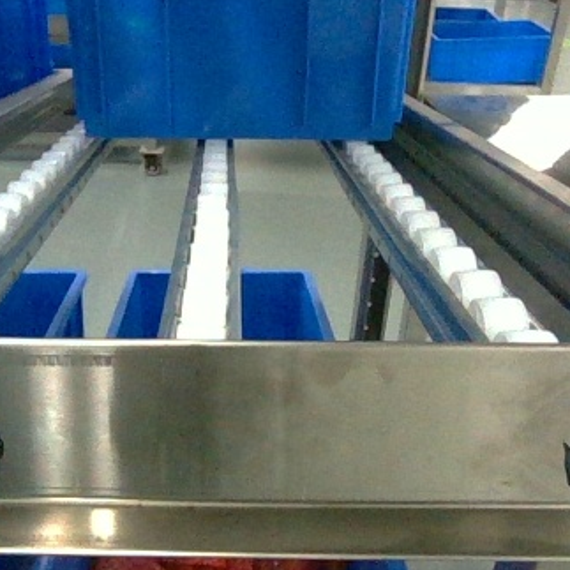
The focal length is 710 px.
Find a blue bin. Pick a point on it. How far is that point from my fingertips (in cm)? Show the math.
Where the fingertips would meet: at (279, 442), depth ≈ 10.1 cm
Blue bin: at (191, 46), depth ≈ 68.1 cm
Ahead = object depth − fingertip depth = 68.1 − 10.1 = 58.0 cm
Right of the fingertips ≈ -3.3 cm
Down from the fingertips ≈ -24.9 cm
Distance = √(ahead² + right² + down²) = √(58.0² + (-3.3)² + (-24.9)²) = 63.2 cm
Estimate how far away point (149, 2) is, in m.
0.666
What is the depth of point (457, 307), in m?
0.377
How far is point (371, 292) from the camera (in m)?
1.162
